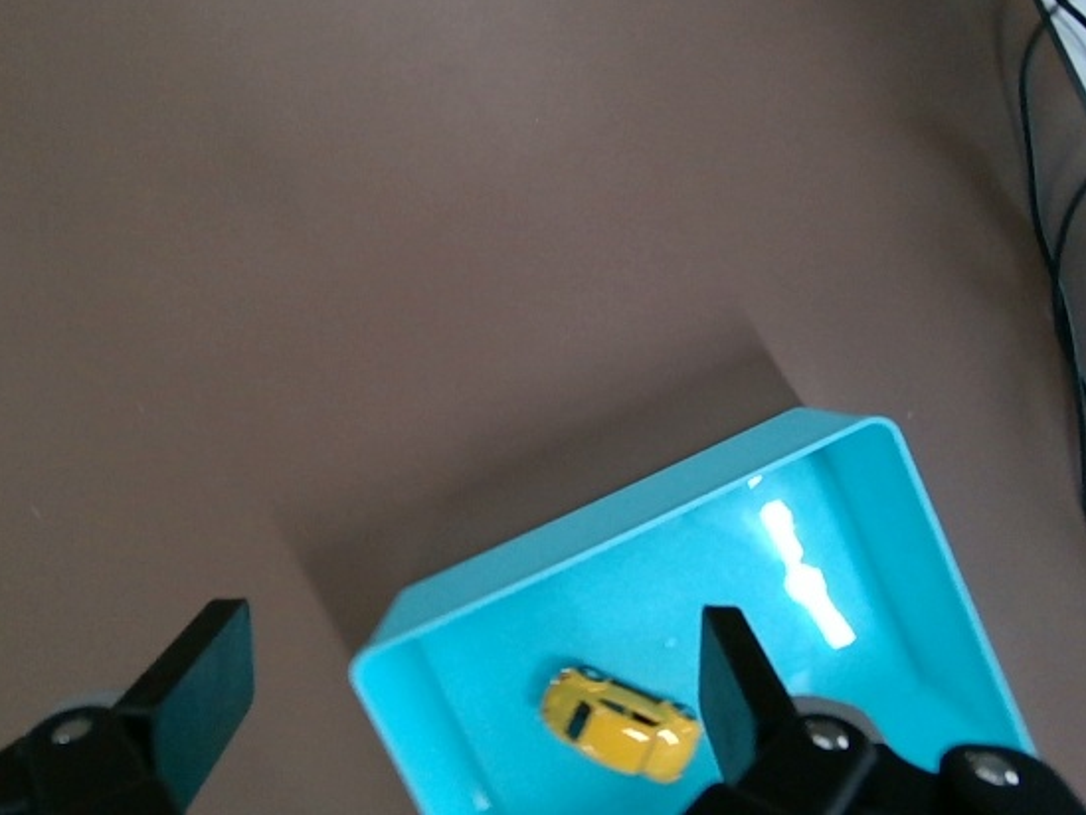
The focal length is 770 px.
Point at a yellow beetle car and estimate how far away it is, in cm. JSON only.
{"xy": [639, 734], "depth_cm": 48.1}
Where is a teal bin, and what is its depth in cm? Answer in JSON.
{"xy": [798, 523], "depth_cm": 50.9}
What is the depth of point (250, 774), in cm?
50.8
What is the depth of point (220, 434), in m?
0.489
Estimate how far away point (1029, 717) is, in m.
0.528
